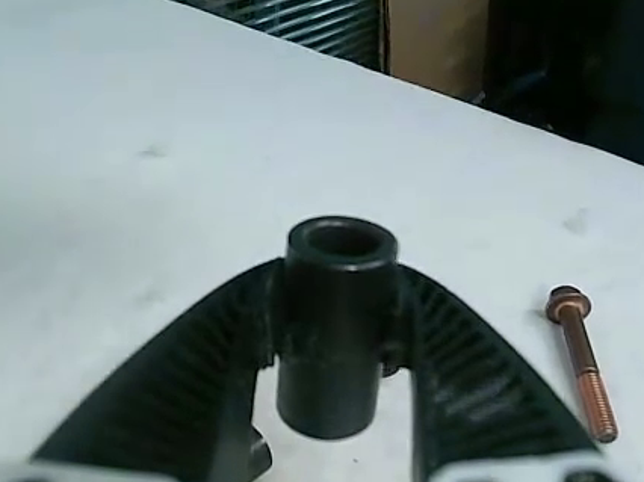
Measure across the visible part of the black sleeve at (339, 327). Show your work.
Real size ~ 2.1 cm
Endpoints: (276, 330), (401, 326)
Size in pixels = sqrt((401 - 276)**2 + (330 - 326)**2) = 125 px
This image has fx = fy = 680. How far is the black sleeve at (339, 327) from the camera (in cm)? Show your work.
Depth = focal length * real size / size in pixels = 680 * 2.1 / 125 = 11.4 cm
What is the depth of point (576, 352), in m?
0.287
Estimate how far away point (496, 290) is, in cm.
32.7
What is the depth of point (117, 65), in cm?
51.7
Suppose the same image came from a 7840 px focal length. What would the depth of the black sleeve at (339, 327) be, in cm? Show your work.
Depth = focal length * real size / size in pixels = 7840 * 2.1 / 125 = 131.7 cm
